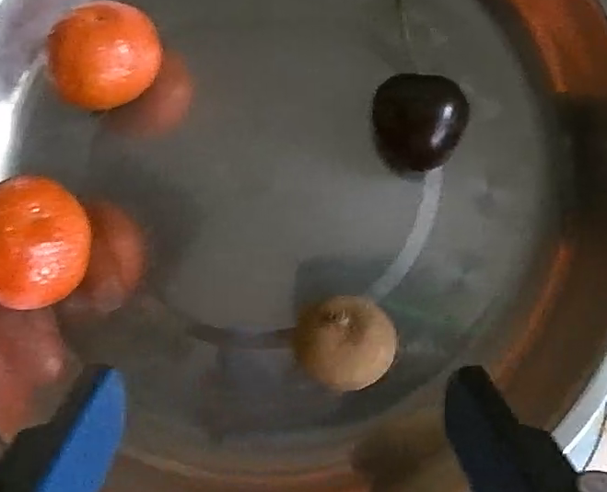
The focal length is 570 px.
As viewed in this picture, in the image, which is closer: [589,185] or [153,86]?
[589,185]

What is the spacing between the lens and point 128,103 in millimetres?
179

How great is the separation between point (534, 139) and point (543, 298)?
0.048 metres

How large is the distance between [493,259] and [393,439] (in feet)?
0.194

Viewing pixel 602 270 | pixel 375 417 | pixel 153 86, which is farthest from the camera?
pixel 153 86

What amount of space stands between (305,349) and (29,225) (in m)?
0.083

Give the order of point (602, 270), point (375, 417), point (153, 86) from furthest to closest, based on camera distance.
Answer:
1. point (153, 86)
2. point (375, 417)
3. point (602, 270)

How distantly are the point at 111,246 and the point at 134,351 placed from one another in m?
0.035

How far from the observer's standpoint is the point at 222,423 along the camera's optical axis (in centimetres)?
16.3

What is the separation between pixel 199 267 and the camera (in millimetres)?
171

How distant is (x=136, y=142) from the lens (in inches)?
6.99

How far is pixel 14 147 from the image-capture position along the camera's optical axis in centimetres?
17.9

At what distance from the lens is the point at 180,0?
0.182 metres

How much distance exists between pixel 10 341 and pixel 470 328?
14.3cm

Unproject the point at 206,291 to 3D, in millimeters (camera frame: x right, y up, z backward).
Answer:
(-29, -14, -169)

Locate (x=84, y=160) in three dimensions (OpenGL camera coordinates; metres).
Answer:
(-0.073, 0.028, -0.178)

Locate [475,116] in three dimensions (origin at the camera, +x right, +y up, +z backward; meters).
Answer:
(0.053, 0.039, -0.165)

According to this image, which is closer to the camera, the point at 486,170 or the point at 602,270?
the point at 602,270

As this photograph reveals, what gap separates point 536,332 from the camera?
150mm

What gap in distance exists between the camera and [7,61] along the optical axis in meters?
0.175

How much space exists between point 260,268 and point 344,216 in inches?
1.16

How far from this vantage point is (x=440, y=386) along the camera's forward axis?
0.513ft

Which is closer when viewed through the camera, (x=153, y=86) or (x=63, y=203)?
(x=63, y=203)
